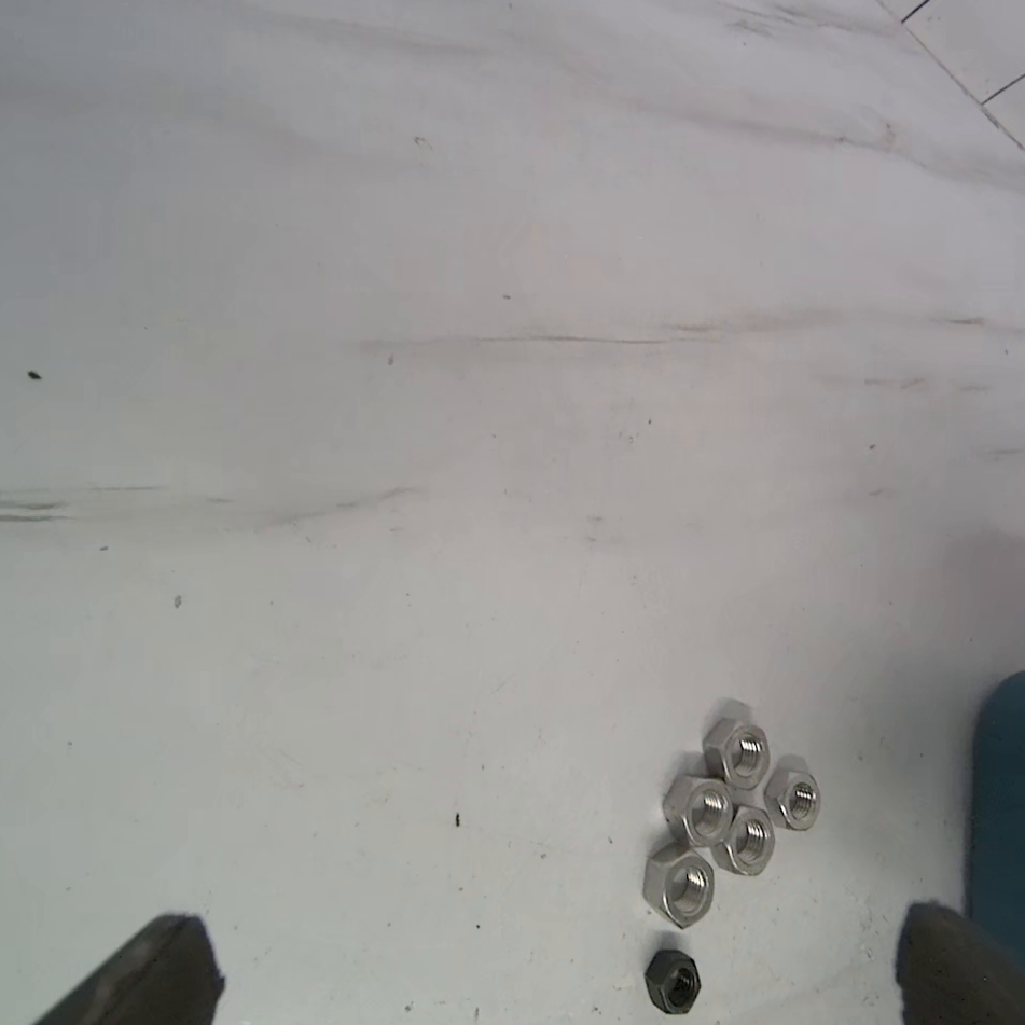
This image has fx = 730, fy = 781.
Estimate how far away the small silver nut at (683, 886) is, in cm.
29.4
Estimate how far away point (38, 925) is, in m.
0.190
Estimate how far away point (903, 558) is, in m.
0.361
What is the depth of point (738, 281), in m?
0.328
